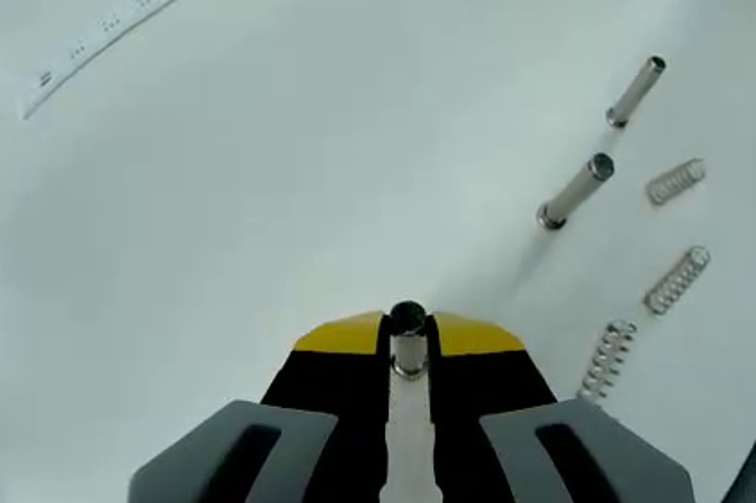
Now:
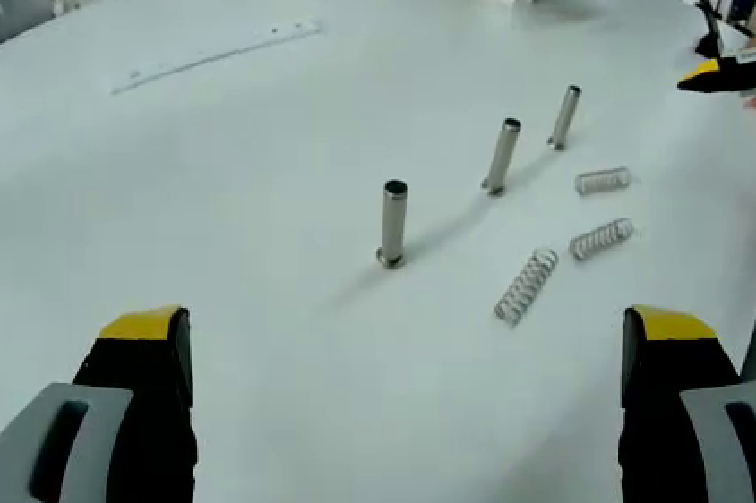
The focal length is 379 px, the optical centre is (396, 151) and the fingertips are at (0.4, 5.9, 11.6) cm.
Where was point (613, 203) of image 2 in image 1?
[685, 210]
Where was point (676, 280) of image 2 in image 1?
[751, 326]
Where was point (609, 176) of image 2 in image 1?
[682, 174]
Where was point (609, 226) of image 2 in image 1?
[684, 262]
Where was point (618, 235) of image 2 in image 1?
[694, 267]
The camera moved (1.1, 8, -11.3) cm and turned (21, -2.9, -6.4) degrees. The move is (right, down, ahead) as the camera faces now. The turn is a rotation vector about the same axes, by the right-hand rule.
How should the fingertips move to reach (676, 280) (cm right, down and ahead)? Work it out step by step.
Same point in image 1: (751, 326)
Lens distortion: too large to triangulate
Depth ≈ 20.4 cm
Right of the camera ≈ 19.9 cm
Down from the camera ≈ 9.2 cm
Offset = (right, down, depth) − fingertips = (19.9, 9.2, 20.4) − (0.4, 5.9, 11.6) = (19.5, 3.3, 8.8) cm
Between the fingers? no
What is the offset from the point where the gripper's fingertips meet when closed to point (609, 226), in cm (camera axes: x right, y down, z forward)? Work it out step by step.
Same point in image 1: (684, 262)
Lens distortion: too large to triangulate
Depth ≈ 23.4 cm
Right of the camera ≈ 15.1 cm
Down from the camera ≈ 5.3 cm
Offset = (right, down, depth) − fingertips = (15.1, 5.3, 23.4) − (0.4, 5.9, 11.6) = (14.7, -0.6, 11.8) cm
Between the fingers? no
